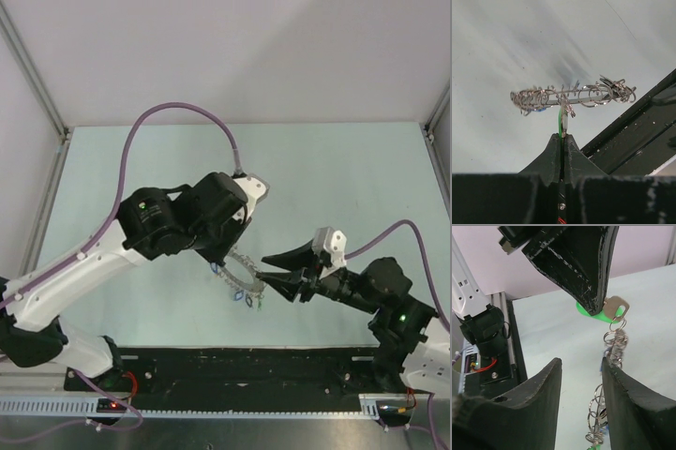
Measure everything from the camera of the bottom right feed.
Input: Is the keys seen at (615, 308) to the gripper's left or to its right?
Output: right
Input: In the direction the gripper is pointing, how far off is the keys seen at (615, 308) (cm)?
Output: 5.9
